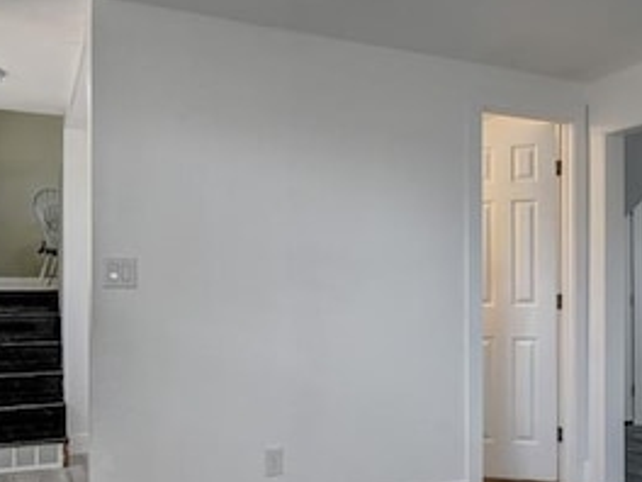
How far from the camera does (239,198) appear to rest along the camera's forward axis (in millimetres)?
3225

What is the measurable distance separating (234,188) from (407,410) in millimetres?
1389

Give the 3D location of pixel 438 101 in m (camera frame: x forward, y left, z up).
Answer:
(3.66, -0.63, 0.72)

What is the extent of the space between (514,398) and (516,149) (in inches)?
59.3

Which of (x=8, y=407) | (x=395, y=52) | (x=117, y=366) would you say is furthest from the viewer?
(x=8, y=407)

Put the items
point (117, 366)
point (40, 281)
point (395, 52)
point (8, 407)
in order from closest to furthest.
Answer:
point (117, 366) < point (395, 52) < point (8, 407) < point (40, 281)

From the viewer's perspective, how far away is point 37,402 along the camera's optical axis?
485cm

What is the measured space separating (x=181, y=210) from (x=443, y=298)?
1396 millimetres

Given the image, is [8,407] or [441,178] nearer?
[441,178]

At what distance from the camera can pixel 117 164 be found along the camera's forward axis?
3049mm

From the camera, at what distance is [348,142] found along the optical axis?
3.46 meters

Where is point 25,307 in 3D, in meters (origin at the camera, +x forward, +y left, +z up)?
(5.86, 2.35, -0.56)

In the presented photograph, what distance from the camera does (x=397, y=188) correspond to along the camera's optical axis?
3.53 m

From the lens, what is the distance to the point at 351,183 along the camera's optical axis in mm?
3442

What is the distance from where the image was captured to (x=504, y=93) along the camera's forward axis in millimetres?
3801

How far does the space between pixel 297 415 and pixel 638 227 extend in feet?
15.7

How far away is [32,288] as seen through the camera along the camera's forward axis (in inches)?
254

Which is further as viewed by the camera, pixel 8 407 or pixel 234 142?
pixel 8 407

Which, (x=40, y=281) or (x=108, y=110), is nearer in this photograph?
(x=108, y=110)

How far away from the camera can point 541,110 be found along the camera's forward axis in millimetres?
3870

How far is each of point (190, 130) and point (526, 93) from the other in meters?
1.87

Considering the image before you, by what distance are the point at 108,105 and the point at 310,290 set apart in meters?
1.18

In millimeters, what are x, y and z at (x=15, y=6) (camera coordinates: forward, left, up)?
(3183, 1267, 977)
